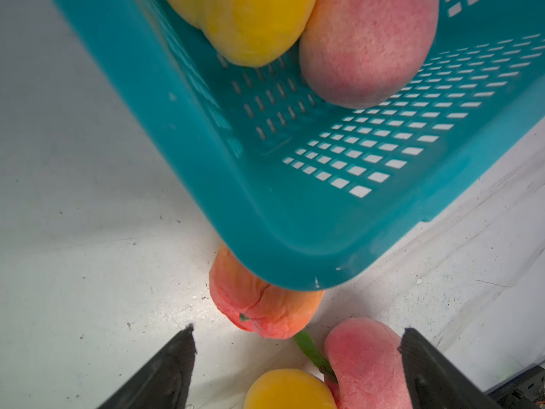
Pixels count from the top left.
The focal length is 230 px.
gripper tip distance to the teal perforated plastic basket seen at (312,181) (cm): 6.4
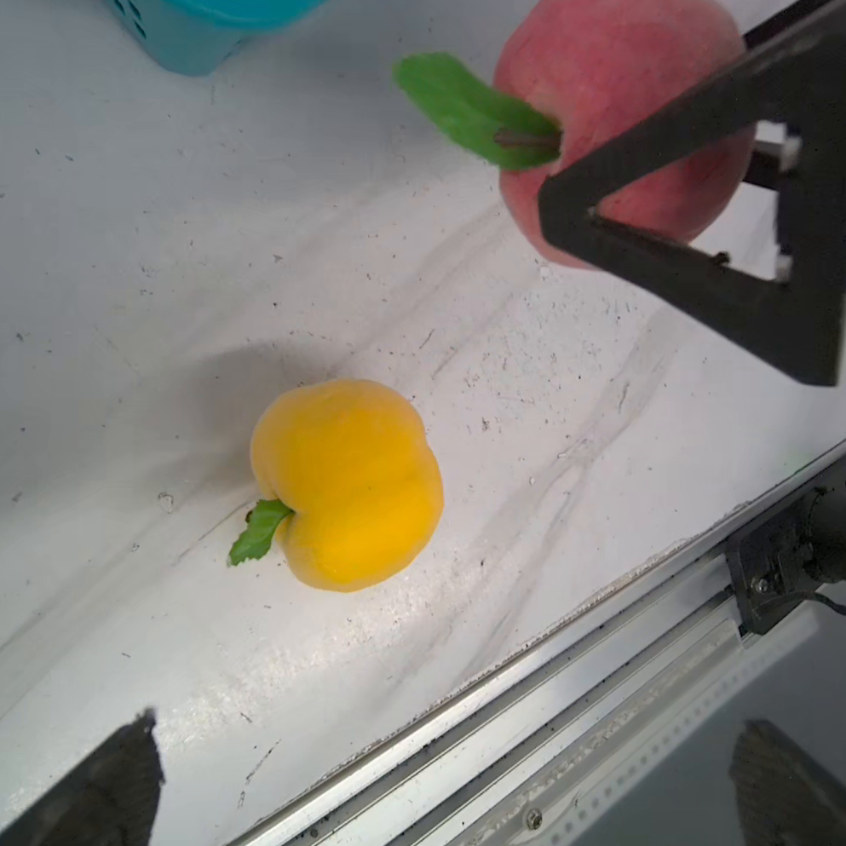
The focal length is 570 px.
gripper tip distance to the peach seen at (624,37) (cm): 15.2
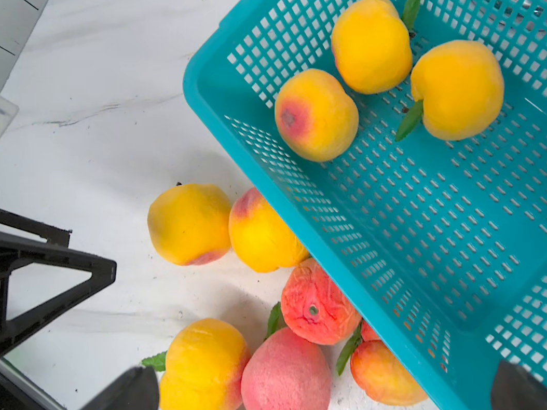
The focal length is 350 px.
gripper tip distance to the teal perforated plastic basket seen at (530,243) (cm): 27.4
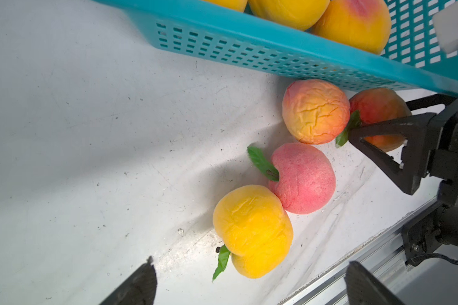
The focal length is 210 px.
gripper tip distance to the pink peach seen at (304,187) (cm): 11.8
